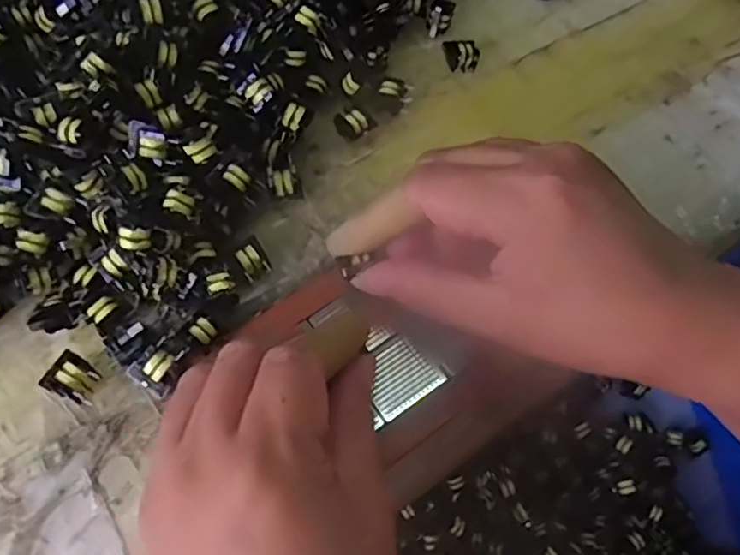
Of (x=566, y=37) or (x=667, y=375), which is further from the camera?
(x=566, y=37)

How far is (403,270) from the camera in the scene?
22.0 centimetres

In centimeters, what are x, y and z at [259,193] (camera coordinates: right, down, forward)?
(-4.5, -3.4, 25.6)

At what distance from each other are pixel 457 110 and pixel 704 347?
15.1 cm

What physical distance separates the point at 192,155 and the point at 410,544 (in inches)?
8.71

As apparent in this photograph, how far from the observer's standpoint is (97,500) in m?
0.214

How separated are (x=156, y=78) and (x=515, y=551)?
0.919 feet

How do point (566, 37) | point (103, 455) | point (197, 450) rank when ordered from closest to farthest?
1. point (197, 450)
2. point (103, 455)
3. point (566, 37)

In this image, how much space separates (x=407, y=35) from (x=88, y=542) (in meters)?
0.257

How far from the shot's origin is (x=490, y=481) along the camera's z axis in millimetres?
321

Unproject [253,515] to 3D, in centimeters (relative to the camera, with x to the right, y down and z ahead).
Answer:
(-2.7, 5.6, 14.9)

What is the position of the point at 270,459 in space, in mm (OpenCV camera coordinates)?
(-24, 44, 153)

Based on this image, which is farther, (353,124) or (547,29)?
(547,29)

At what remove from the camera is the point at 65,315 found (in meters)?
0.227

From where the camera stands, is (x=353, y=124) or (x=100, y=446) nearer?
(x=100, y=446)

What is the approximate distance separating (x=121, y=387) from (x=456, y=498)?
18.1 centimetres

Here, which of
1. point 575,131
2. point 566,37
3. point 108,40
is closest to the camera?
point 108,40

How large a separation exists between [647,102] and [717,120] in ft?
0.116

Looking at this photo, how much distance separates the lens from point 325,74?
0.930 feet

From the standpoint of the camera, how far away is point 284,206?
26.1 centimetres

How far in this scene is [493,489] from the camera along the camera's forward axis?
32.0 cm

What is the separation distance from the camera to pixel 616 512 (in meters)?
0.355

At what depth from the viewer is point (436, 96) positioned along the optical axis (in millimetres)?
293
